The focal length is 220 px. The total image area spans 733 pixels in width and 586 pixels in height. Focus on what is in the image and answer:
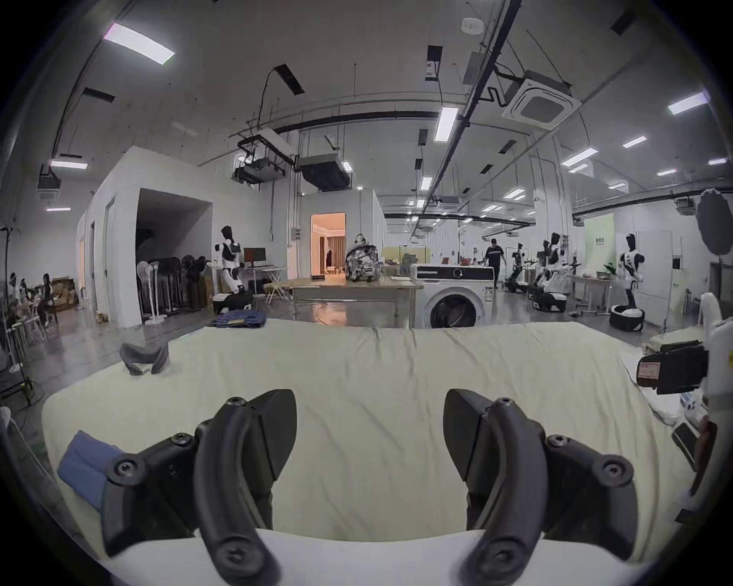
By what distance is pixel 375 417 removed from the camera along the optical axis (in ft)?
1.275

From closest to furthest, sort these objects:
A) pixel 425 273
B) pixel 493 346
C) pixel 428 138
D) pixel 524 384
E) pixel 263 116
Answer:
pixel 524 384 < pixel 493 346 < pixel 425 273 < pixel 263 116 < pixel 428 138

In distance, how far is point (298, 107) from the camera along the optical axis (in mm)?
3644

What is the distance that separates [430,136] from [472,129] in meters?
1.462

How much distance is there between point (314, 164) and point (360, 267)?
460.9 cm

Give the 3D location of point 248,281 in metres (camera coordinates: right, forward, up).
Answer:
(-3.067, 5.101, 0.309)

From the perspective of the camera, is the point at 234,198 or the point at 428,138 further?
the point at 428,138

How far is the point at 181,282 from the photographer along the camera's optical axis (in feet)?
11.820

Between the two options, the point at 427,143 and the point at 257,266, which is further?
the point at 427,143

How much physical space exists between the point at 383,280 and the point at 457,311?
0.598m

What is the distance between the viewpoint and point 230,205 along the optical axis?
4481 mm

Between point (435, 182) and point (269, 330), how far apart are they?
723.7 cm

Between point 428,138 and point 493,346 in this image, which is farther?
point 428,138

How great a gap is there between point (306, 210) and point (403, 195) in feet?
11.992

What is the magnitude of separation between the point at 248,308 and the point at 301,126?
143.04 inches

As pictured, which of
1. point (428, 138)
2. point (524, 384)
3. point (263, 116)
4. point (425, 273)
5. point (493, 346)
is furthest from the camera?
point (428, 138)

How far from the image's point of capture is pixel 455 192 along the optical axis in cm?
730.9

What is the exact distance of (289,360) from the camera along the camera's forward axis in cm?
62.2

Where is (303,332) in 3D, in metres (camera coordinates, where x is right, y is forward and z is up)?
(-0.271, 0.893, -0.166)

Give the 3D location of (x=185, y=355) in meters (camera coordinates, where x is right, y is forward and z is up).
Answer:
(-0.612, 0.549, -0.209)

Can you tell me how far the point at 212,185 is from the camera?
378.1 centimetres

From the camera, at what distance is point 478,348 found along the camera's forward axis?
694 mm

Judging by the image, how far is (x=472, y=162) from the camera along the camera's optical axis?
6695 millimetres
